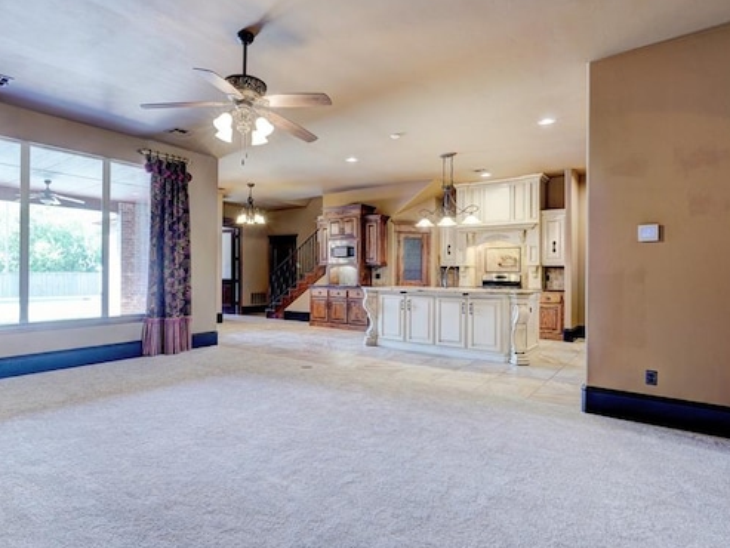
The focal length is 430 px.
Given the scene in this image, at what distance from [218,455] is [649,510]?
2381 millimetres

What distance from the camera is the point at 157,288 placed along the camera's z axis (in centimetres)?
594

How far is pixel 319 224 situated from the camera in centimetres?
1041

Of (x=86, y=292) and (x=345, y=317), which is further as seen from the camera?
(x=345, y=317)

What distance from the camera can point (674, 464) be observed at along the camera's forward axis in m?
2.80

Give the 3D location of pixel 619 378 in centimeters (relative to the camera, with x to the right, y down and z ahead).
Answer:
(214, 88, 377)

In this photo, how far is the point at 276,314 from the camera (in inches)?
453

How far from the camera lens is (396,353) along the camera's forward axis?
21.6 feet

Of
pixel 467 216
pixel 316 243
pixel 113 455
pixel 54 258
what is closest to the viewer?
pixel 113 455

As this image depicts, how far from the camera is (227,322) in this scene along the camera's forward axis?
10.4 metres

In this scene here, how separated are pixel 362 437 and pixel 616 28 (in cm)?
361

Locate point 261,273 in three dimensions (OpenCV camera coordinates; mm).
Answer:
(-3249, -21, 13190)

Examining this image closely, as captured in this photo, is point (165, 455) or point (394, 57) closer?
point (165, 455)

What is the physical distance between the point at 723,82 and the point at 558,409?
2855 millimetres

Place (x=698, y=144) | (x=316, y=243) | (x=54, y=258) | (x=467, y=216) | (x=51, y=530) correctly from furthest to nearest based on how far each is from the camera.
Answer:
(x=316, y=243) > (x=467, y=216) > (x=54, y=258) > (x=698, y=144) > (x=51, y=530)

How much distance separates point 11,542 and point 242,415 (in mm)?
1804

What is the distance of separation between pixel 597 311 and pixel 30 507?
13.8 feet

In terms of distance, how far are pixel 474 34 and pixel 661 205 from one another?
2.02m

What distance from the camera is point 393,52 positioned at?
3.68 metres

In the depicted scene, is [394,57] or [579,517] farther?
[394,57]

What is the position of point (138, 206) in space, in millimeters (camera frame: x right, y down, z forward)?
(-3271, -969, 6023)

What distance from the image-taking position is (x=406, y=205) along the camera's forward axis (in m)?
9.34

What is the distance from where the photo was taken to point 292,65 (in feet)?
12.7
